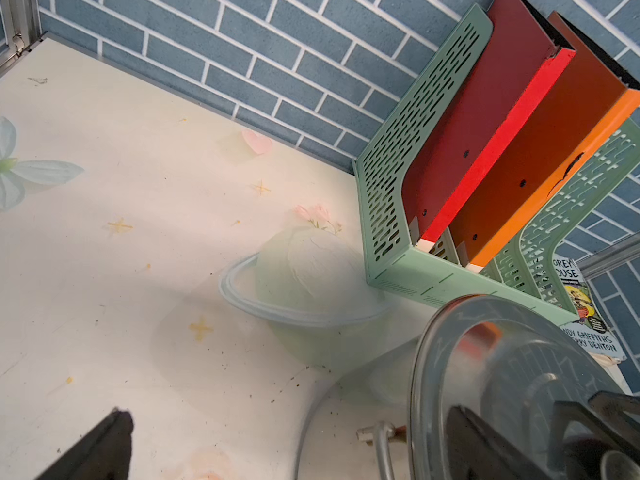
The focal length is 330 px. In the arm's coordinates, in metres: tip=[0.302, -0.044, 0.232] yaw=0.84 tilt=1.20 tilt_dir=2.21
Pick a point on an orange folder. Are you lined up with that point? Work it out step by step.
Orange folder: pixel (595, 94)
Going straight down, the gripper lands at: (161, 476)
Gap right in the image ≈ 0.272 m
Gap up in the image ≈ 0.252 m
Image right, in the arm's axes = (cos(yaw), sin(yaw)) = (cos(0.84), sin(0.84)) = (0.667, 0.745)
Image up, in the arm's axes = (-sin(yaw), cos(yaw)) = (-0.745, 0.667)
Move = gap right · image right + gap up · image up = 0.272 · (0.667, 0.745) + 0.252 · (-0.745, 0.667) = (-0.006, 0.371) m
Goal = tip + move = (0.302, -0.044) + (-0.006, 0.371) = (0.296, 0.327) m
Length of the move = √((-0.006)² + 0.371²) = 0.371 m
Lined up (within 0.02 m)? 0.371 ≥ 0.02, so no
